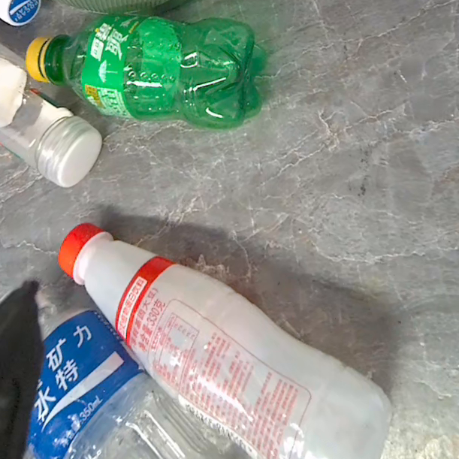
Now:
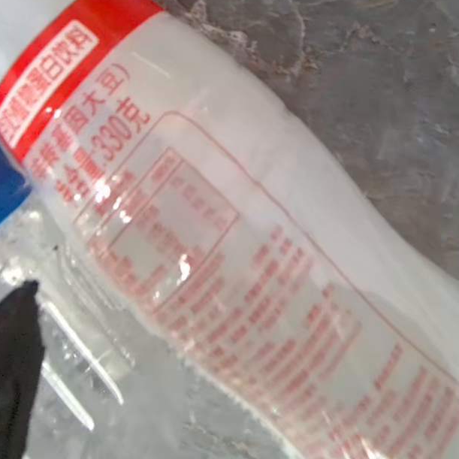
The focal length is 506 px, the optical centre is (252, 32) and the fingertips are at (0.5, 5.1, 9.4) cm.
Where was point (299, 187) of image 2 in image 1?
[222, 316]
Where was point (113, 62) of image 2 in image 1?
[152, 288]
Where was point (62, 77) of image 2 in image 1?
[136, 299]
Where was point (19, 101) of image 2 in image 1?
[124, 315]
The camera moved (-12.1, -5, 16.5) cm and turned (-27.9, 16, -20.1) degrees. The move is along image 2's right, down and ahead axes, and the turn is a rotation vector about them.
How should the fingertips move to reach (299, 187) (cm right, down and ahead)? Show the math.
Match in image 1: (222, 316)
Lens distortion: small
Without the rotation = (222, 316) rotated by (27.9, -16, 20.1) degrees = (36, 8)
Shift in x = 36 - 299 = -263 px
Pixels from centre = 36 - 252 = -216 px
Depth = (focal length * move right - pixels from centre * move ahead) / shift = (506 * (-12.1) - (-216) * 16.5) / (-263) = (-6122.6 - (-3564)) / (-263) = -2558.6 / (-263) = 9.7 cm
Right of the camera ~ 0.9 cm
Down from the camera ~ 2.8 cm
Offset = (right, down, depth) - fingertips = (0.9, 2.8, 9.7) - (0.5, 5.1, 9.4) = (0.4, -2.3, 0.3) cm
Between the fingers? no
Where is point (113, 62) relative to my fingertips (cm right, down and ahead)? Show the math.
Match in image 1: (152, 288)
Lens distortion: small
Without the rotation = (152, 288) rotated by (27.9, -16, 20.1) degrees = (-32, -36)
Shift in x = -32 - 113 = -145 px
Pixels from centre = -32 - 252 = -284 px
Depth = (focal length * move right - pixels from centre * move ahead) / shift = (506 * (-12.1) - (-284) * 16.5) / (-145) = (-6122.6 - (-4686)) / (-145) = -1436.6 / (-145) = 9.9 cm
Right of the camera = (x - centre x) * depth / focal length = (113 - 252) * 9.9 / 506 = -2.7 cm
Down from the camera = (y - centre y) * depth / focal length = (62 - 32) * 9.9 / 506 = 0.6 cm
Offset = (right, down, depth) - fingertips = (-2.7, 0.6, 9.9) - (0.5, 5.1, 9.4) = (-3.2, -4.5, 0.5) cm
Between the fingers? no
